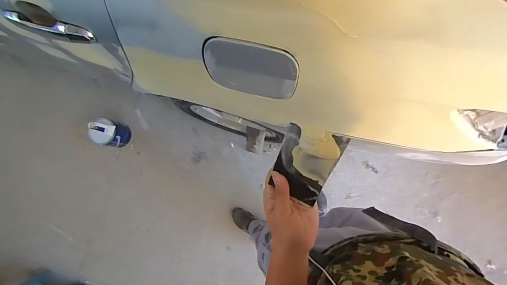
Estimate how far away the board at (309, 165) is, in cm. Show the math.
Opposite edges: (326, 132), (294, 197)
Actual span ≈ 9.6 cm
Span in the image = √((326 − 294)² + (197 − 132)²) = 72 px
Focal length ≈ 240 px
Distance = focal length × actual span ÷ span in the image = 240 × 9.6 ÷ 72 = 32.0 cm
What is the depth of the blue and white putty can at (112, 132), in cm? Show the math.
Opposite edges: (87, 129), (131, 135)
Actual span ≈ 24.3 cm
Span in the image = √((131 − 87)² + (135 − 129)²) = 44 px
Distance = focal length × actual span ÷ span in the image = 240 × 24.3 ÷ 44 = 132.5 cm
